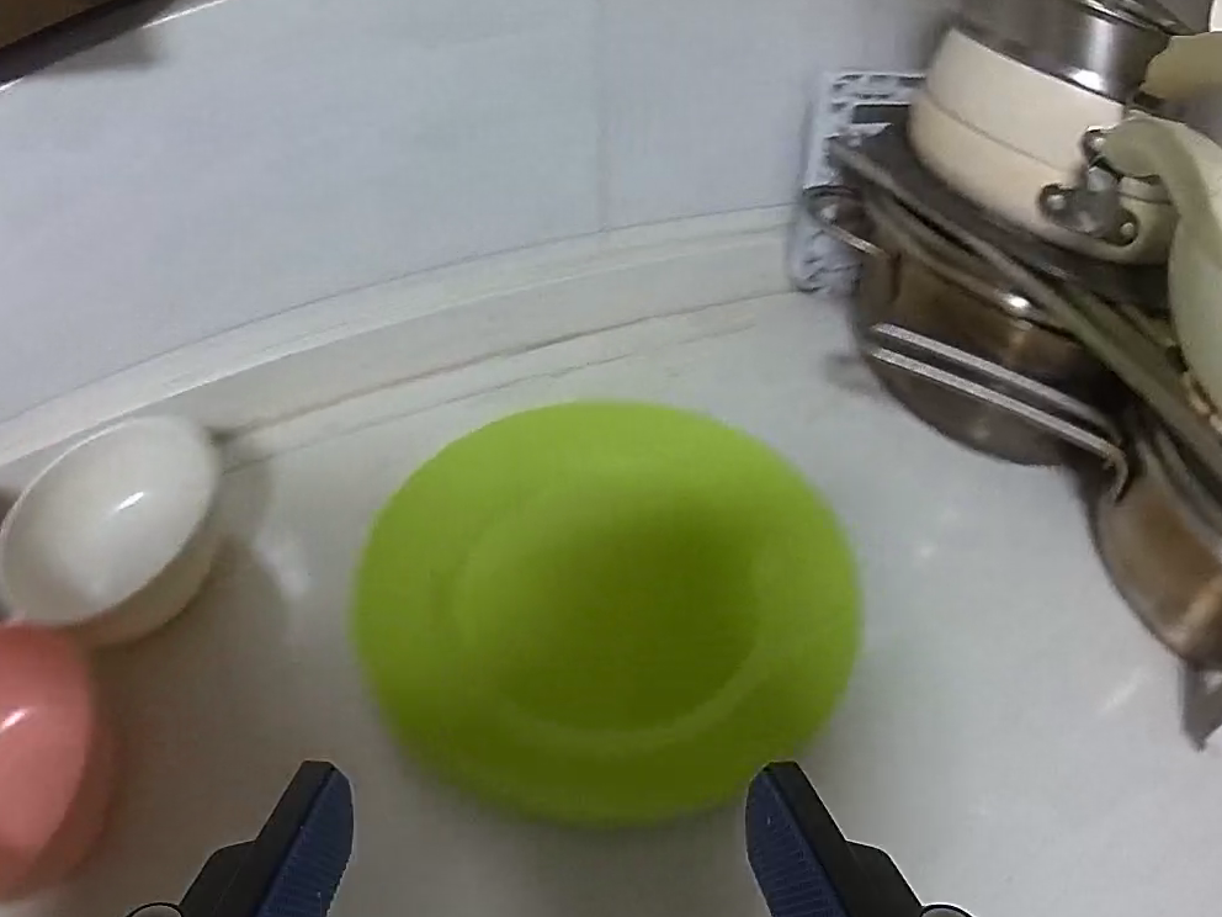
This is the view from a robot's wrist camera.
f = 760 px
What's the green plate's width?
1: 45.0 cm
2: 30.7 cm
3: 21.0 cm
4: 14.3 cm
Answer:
3: 21.0 cm
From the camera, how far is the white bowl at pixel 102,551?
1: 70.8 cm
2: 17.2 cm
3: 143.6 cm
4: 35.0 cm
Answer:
4: 35.0 cm
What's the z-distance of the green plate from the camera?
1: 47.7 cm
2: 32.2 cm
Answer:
2: 32.2 cm
